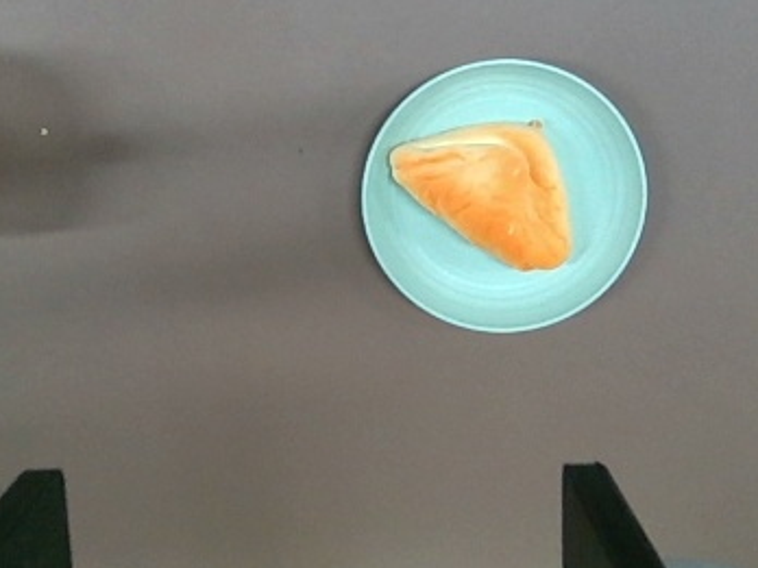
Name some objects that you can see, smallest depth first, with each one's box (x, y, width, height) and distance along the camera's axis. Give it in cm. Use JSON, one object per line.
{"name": "orange bread slice", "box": [390, 122, 183, 148], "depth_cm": 56.7}
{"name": "light green plate", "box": [362, 59, 285, 274], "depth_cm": 62.0}

